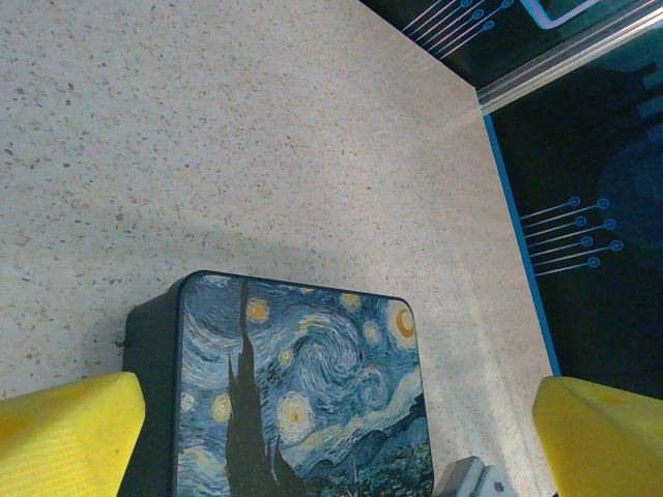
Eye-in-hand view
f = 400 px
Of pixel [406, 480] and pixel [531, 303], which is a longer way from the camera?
pixel [531, 303]

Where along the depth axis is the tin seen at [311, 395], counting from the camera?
around 0.207 metres

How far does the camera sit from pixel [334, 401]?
around 0.216 metres

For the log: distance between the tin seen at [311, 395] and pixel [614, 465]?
around 0.156 metres

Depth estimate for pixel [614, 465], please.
around 0.068 metres

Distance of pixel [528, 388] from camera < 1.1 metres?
yep

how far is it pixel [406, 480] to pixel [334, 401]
around 0.074 metres

